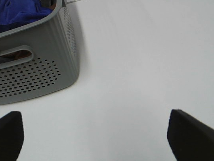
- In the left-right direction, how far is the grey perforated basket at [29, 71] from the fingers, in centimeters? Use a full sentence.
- Measured sideways from the fingers, the position of the grey perforated basket at [29, 71] is 12.3cm left.
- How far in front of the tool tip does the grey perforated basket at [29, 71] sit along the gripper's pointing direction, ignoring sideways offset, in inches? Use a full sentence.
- The along-axis distance from the fingertips to the grey perforated basket at [29, 71] works out to 9.9in.
